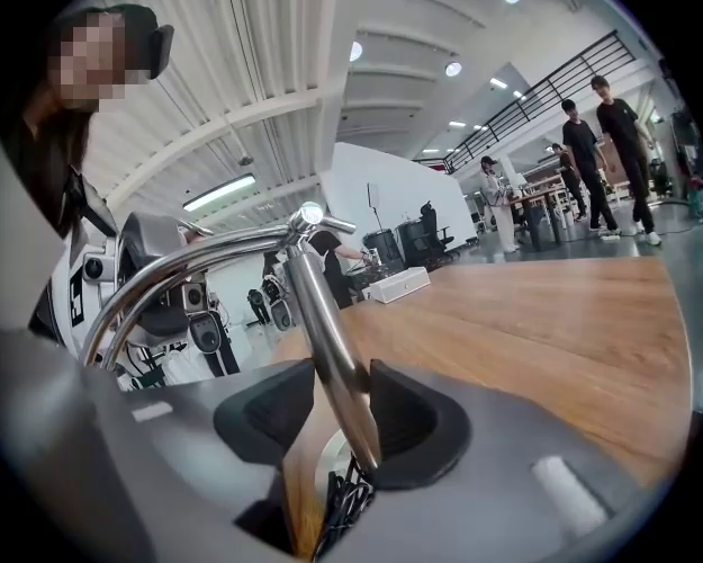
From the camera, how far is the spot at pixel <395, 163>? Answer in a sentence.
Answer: The camera is 11 feet from the spot at pixel <395, 163>.
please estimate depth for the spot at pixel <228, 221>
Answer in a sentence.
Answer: That's 11 feet.
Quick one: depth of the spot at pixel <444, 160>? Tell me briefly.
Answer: Roughly 19 feet from the viewpoint.
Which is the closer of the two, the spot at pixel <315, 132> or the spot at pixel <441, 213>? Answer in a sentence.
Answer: The spot at pixel <315, 132> is in front.
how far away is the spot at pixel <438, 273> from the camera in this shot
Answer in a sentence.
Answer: The spot at pixel <438, 273> sits about 3 feet away.
